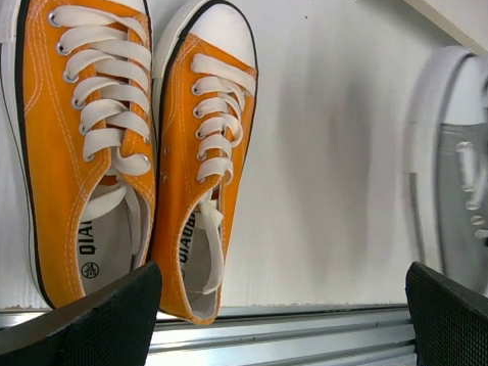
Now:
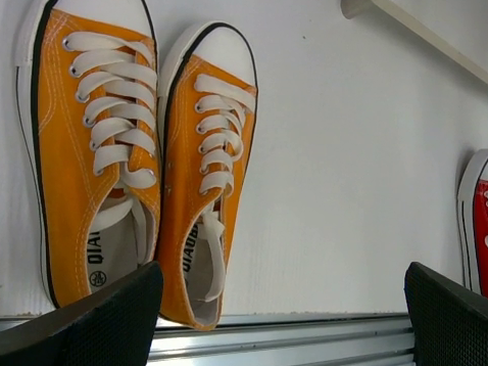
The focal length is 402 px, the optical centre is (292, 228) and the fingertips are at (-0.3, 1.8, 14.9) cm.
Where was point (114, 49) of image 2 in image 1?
[105, 25]
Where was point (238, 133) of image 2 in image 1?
[237, 117]
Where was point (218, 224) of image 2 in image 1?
[217, 213]
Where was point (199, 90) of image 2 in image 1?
[196, 71]
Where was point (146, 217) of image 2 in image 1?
[140, 205]
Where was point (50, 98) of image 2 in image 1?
[36, 78]
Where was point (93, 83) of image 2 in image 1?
[82, 62]
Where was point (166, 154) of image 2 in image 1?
[162, 139]
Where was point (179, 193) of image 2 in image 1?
[175, 181]
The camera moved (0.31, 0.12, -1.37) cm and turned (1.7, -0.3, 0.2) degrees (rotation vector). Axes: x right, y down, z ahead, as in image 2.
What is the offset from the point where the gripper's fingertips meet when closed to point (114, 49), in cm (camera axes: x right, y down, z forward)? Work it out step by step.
Match in image 1: (105, 25)
Lens distortion: small
Corrected for the turn = (105, 25) rotated by (-1.7, 0.3, -0.2) degrees = (110, 41)
Disparity in y = 41 - 49 = -8 px, too small to triangulate
Depth: about 26.1 cm
Right of the camera: about -11.7 cm
Down from the camera: about -11.7 cm
From the fingertips = (right, down, depth) - fingertips = (-11.7, -11.7, 26.1) - (-0.3, 1.8, 14.9) = (-11.4, -13.5, 11.2) cm
Between the fingers? no
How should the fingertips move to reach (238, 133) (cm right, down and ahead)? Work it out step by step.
Match in image 1: (237, 117)
Lens distortion: small
Corrected for the turn = (237, 117) rotated by (-1.7, 0.3, -0.2) degrees = (239, 130)
Disparity in y = 130 - 133 = -3 px, too small to triangulate
Depth: about 31.8 cm
Right of the camera = (x - centre x) * depth / focal length = (238 - 292) * 31.8 / 402 = -4.3 cm
Down from the camera = (y - centre y) * depth / focal length = (133 - 228) * 31.8 / 402 = -7.5 cm
From the fingertips = (right, down, depth) - fingertips = (-4.3, -7.5, 31.8) - (-0.3, 1.8, 14.9) = (-4.0, -9.3, 16.9) cm
Between the fingers? no
